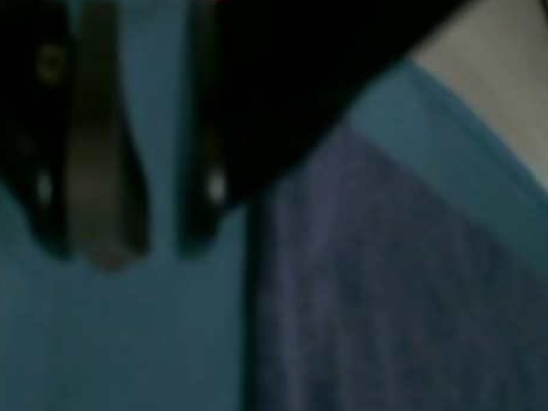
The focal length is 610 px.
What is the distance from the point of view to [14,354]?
111mm

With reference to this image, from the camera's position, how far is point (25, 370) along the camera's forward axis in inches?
4.38

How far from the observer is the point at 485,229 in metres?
0.319

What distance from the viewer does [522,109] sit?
49.8 cm

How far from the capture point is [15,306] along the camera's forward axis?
11.5cm

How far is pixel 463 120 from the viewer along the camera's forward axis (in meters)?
0.355

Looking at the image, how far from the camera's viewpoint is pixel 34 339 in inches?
4.53

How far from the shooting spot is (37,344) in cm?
11.5
